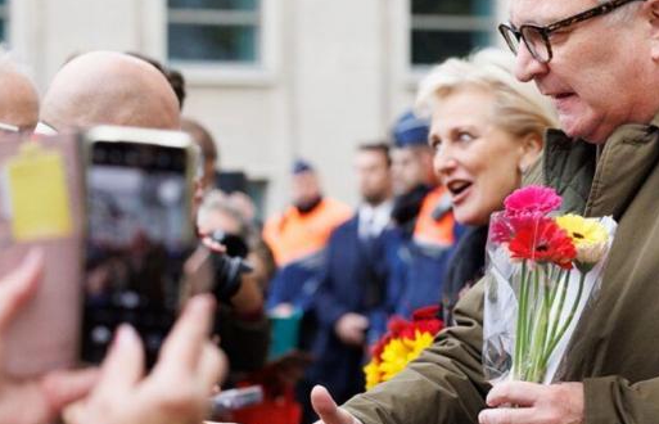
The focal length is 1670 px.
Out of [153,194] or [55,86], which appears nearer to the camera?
[153,194]

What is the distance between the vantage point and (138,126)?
3.68 meters

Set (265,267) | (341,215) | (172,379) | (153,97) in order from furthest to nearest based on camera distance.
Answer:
(341,215) → (265,267) → (153,97) → (172,379)

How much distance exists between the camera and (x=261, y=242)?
8526mm

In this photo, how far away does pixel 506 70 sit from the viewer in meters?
5.06

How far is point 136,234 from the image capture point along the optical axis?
6.14ft

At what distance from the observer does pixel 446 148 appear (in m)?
5.11

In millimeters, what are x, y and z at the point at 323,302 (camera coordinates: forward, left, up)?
(10039, 39, -546)

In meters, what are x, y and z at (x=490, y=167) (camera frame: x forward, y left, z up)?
(5.06, -0.49, 0.14)

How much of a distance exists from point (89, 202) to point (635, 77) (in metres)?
1.79

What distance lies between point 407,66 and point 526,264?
15.4 m

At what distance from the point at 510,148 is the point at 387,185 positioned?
6.56 meters

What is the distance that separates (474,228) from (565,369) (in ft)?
6.17

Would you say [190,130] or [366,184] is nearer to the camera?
[190,130]

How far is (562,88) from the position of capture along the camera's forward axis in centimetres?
343

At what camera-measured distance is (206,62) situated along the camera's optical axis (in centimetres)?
1830

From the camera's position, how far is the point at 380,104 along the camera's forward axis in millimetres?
18014

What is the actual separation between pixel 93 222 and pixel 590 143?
6.17 ft

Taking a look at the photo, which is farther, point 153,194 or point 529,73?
point 529,73

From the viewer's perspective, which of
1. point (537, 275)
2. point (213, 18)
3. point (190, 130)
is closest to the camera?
point (537, 275)

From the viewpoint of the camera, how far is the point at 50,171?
72.6 inches

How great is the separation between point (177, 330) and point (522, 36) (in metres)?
1.77

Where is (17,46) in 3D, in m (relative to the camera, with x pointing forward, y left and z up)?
(17.04, 3.18, 1.68)
